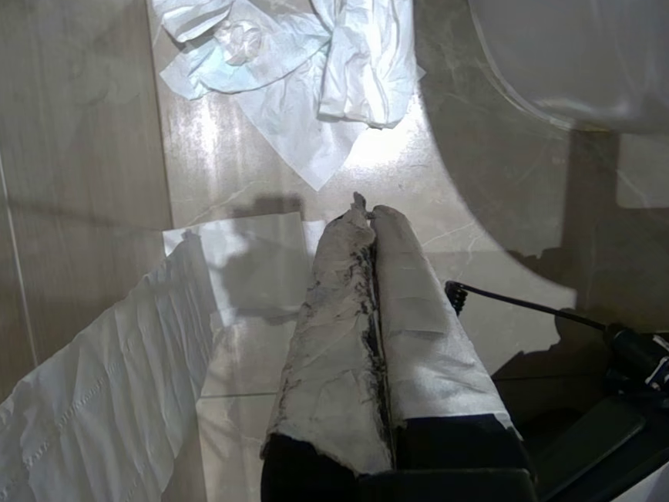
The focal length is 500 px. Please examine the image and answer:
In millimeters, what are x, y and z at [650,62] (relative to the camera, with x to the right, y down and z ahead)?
(196, -117, 311)

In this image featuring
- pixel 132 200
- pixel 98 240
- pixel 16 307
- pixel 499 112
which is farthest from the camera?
pixel 499 112

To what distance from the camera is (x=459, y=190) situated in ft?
1.899

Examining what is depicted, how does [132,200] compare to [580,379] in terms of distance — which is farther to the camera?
[580,379]

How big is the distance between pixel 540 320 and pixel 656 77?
0.353 meters

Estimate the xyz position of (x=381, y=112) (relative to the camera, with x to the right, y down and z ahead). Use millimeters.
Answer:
(50, -147, 532)

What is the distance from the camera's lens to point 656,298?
0.605 m

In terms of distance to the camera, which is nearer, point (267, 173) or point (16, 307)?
point (16, 307)

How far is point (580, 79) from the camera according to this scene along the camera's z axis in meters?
0.443

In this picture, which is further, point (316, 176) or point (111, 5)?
point (316, 176)

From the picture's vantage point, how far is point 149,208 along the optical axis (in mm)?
518

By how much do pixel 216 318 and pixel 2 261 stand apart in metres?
0.338

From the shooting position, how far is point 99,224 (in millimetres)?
405

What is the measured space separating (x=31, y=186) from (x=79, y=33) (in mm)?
152

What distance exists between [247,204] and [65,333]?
0.276 m

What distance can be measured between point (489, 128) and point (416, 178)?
0.324 ft

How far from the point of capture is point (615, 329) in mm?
487

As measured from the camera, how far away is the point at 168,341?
31.1 centimetres

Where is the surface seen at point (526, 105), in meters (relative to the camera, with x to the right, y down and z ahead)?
(0.215, -0.163, 0.562)

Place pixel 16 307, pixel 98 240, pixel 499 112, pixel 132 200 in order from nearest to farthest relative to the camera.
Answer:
pixel 16 307 < pixel 98 240 < pixel 132 200 < pixel 499 112

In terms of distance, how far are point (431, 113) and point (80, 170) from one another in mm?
370

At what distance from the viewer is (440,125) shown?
1.857 ft

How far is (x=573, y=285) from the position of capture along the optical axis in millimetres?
599
